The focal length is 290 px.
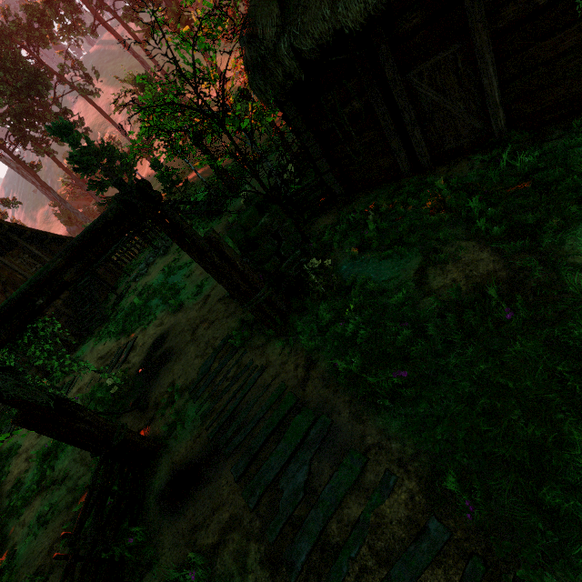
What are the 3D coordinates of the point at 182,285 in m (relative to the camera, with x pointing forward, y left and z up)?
(11.42, 4.27, 0.23)

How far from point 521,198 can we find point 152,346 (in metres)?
9.90

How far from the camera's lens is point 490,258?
4086 millimetres

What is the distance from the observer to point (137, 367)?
8.91 meters

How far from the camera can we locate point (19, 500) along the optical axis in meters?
7.67

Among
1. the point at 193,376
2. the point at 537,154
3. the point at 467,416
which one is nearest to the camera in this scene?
the point at 467,416

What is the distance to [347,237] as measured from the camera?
22.2 feet

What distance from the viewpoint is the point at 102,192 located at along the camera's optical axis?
22.8 metres

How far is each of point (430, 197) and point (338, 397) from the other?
4.29 meters

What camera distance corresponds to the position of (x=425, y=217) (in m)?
5.31

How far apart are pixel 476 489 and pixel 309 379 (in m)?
2.49

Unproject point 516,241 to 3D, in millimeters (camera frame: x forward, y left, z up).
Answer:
(4016, -3118, 684)

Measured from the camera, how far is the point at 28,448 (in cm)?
1020

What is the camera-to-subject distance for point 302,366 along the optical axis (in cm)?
495

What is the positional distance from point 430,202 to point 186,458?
21.5 ft

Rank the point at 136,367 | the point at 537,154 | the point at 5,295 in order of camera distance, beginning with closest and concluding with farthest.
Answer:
the point at 537,154 < the point at 136,367 < the point at 5,295

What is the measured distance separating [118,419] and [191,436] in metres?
3.40

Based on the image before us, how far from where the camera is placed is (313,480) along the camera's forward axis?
3602mm

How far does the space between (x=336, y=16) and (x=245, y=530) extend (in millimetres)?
7664

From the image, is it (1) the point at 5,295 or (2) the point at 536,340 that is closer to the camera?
(2) the point at 536,340

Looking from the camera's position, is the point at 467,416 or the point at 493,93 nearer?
the point at 467,416

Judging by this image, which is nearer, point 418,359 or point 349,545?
point 349,545

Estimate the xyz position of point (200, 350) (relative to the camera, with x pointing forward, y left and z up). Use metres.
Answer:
(7.40, 2.30, -1.52)
